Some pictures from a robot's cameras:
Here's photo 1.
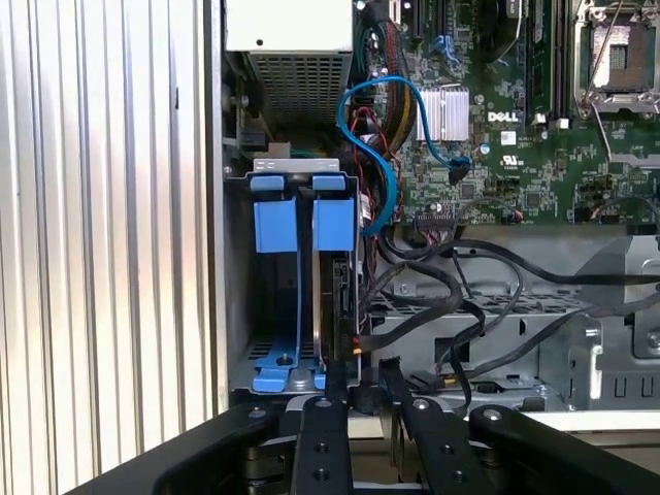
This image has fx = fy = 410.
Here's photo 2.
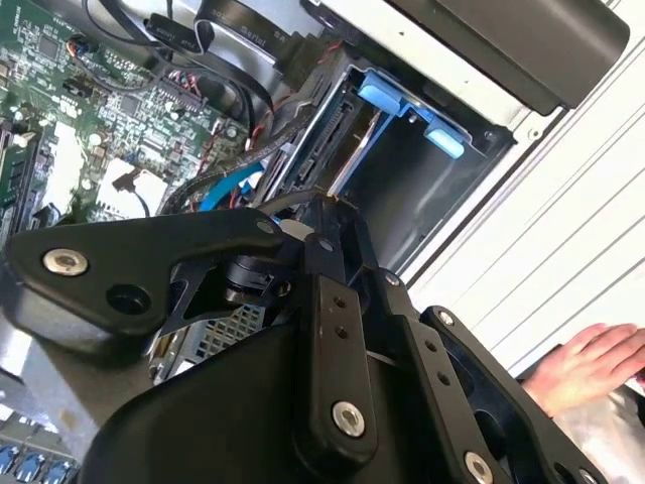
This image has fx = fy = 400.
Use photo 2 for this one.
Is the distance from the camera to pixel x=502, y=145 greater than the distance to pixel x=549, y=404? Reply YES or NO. NO
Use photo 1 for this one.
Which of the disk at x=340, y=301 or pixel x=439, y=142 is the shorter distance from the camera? The disk at x=340, y=301
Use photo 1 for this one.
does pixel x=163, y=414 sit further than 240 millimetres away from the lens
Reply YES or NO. YES
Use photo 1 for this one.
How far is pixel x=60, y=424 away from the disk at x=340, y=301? 307 millimetres
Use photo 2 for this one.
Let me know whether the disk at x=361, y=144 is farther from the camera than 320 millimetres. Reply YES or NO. NO
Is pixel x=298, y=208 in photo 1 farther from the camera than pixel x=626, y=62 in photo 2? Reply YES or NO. NO
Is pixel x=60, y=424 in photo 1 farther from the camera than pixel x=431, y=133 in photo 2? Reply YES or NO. YES
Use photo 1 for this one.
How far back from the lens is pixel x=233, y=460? 97 millimetres
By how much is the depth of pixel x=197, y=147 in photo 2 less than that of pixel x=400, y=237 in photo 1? 52 millimetres
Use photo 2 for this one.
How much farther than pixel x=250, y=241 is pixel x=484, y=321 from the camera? 300 millimetres
